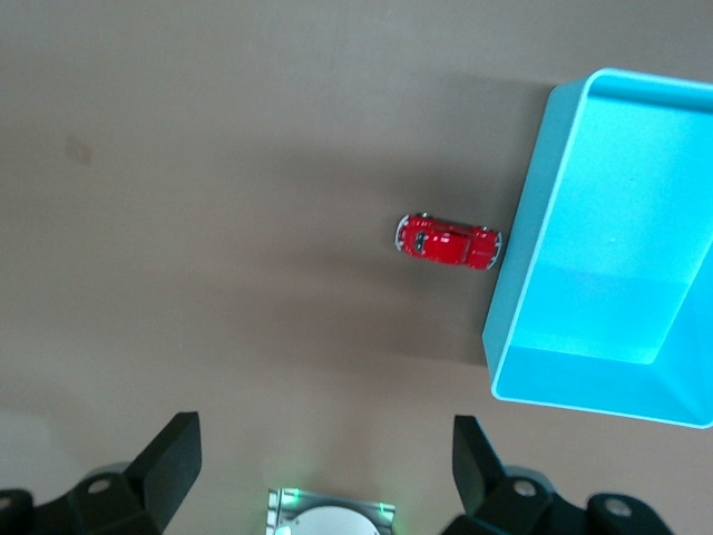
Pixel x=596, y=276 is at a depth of 50 centimetres.
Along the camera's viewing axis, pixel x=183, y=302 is 54 centimetres out.
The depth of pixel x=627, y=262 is 49 centimetres.
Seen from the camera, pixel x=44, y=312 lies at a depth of 56 centimetres.
